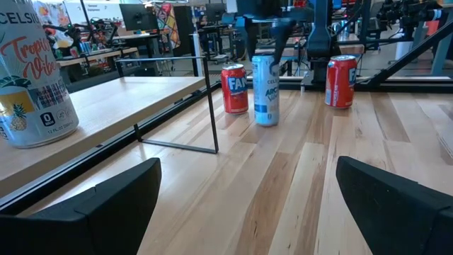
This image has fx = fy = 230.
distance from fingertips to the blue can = 0.402 metres.
